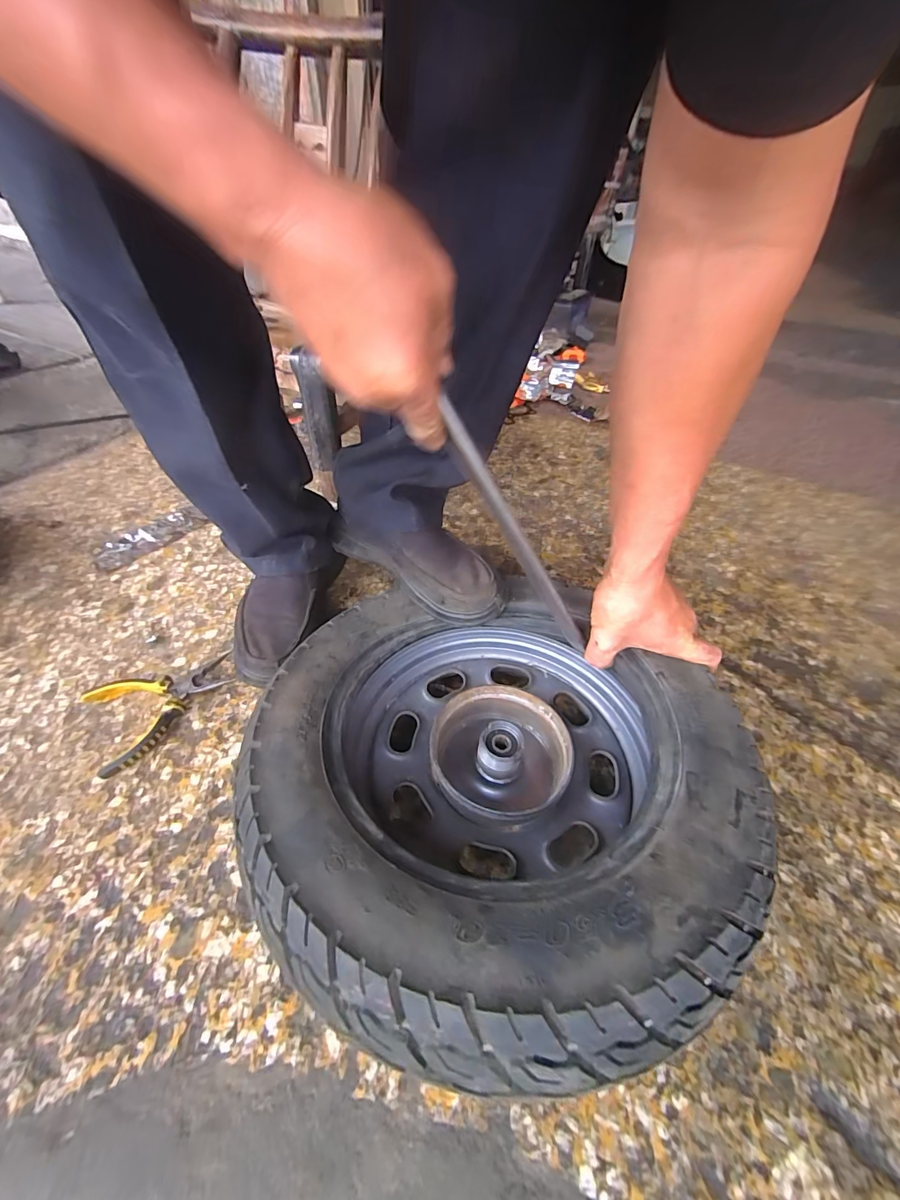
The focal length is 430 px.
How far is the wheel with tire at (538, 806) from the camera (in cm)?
34.6
